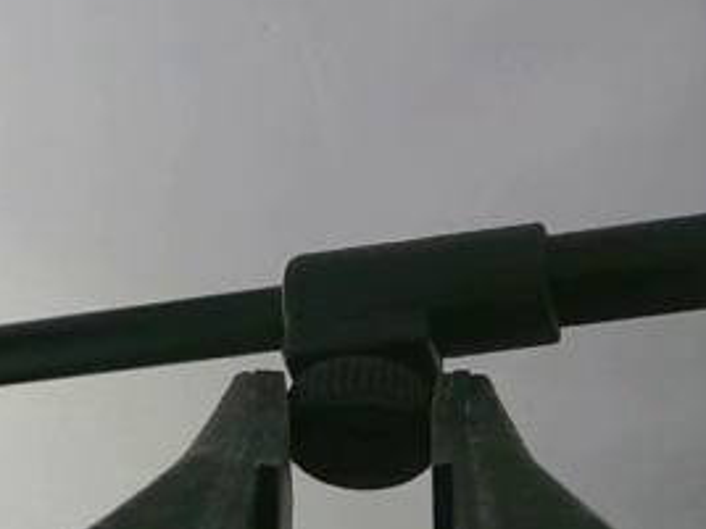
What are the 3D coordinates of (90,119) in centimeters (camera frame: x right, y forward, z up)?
(-14.1, 56.9, 7.8)

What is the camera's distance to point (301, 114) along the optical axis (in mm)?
551

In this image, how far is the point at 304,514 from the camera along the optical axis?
670 mm

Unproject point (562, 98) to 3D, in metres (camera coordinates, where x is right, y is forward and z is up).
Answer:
(0.108, 0.526, 0.085)

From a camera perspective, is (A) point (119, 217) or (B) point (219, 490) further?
(A) point (119, 217)

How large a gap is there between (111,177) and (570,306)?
46.8 cm

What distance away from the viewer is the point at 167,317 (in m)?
0.165

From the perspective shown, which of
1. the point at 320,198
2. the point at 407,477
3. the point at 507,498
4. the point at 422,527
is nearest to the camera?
the point at 507,498

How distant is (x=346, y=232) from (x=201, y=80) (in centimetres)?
11.3

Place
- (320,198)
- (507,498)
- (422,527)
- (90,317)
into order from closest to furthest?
(507,498), (90,317), (320,198), (422,527)

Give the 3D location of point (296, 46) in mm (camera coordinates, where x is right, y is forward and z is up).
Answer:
(-29, 534, 112)

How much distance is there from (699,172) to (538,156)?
8.4 centimetres

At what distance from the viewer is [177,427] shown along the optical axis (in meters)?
0.658

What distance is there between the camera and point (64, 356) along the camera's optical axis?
167 millimetres

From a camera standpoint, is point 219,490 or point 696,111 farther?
point 696,111

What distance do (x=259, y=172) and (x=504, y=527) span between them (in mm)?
493

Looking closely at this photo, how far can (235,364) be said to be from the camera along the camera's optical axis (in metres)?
0.628

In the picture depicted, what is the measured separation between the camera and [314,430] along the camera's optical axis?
0.140m

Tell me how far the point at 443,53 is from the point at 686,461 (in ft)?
0.958

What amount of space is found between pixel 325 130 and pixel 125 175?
11.7 centimetres

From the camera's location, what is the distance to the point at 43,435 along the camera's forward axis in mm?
674

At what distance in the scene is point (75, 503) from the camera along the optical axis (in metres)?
0.698

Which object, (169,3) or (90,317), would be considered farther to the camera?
(169,3)
